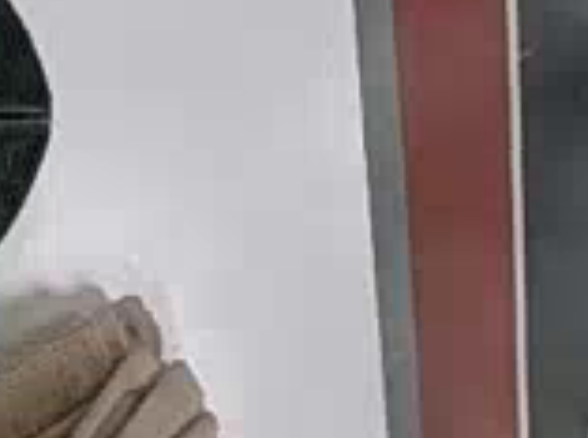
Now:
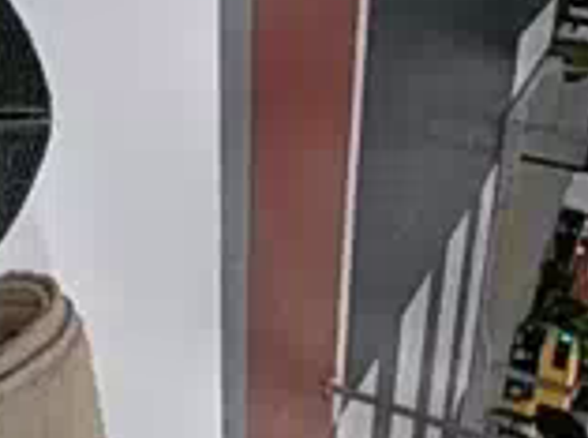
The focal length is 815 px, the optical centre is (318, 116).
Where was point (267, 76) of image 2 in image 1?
[420, 177]
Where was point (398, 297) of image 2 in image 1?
[583, 407]
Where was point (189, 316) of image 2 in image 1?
[347, 428]
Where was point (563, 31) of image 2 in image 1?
out of view
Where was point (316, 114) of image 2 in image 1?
[474, 213]
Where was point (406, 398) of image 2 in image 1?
out of view
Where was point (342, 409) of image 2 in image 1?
out of view
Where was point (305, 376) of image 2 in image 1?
out of view
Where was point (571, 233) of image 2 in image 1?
out of view
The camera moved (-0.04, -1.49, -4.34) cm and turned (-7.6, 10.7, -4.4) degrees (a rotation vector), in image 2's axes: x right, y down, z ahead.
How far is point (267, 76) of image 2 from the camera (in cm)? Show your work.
Same point in image 1: (420, 177)
Lens distortion: small
With the camera's turn undone = (420, 177) rotated by (7.6, -10.7, 4.4) degrees = (266, 70)
Parallax in y = 70 - 76 = -6 px, too small to triangulate
Depth ≈ 243.1 cm
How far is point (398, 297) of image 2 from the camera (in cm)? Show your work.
Same point in image 1: (583, 407)
Lens distortion: small
With the camera's turn undone = (583, 407) rotated by (7.6, -10.7, 4.4) degrees = (399, 293)
Parallax in y = 293 - 297 = -4 px, too small to triangulate
Depth ≈ 451.5 cm
